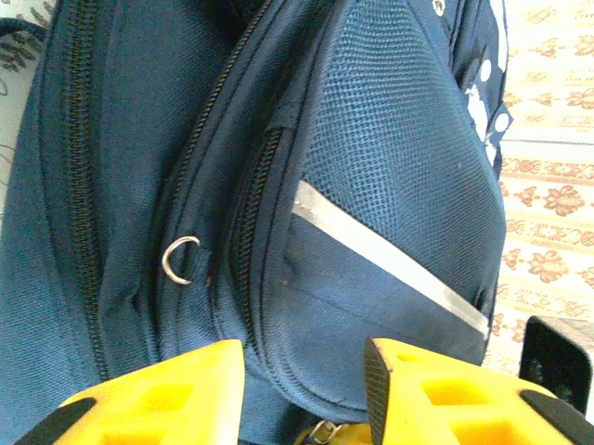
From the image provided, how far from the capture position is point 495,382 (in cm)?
6.6

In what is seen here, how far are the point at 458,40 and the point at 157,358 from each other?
0.865 ft

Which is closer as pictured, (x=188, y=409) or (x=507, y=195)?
(x=188, y=409)

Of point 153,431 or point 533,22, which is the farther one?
point 533,22

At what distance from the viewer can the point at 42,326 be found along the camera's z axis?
12.5cm

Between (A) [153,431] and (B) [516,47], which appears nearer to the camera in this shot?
(A) [153,431]

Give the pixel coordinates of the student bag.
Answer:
(390, 185)

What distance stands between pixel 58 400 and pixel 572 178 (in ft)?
2.937

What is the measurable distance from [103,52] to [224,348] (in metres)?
0.092

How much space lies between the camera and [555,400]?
0.061 metres

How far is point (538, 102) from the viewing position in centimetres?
66.4

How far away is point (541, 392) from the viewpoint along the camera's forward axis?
63 millimetres

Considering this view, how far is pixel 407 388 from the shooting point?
6.5cm

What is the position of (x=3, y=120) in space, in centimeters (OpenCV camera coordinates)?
(-10.1, -3.5, 12.2)

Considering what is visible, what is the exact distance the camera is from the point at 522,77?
2.009 feet

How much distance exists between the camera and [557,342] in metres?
0.133

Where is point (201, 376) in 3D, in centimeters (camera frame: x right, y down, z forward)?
(-1.9, 3.0, 7.0)

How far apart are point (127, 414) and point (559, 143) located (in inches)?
36.61
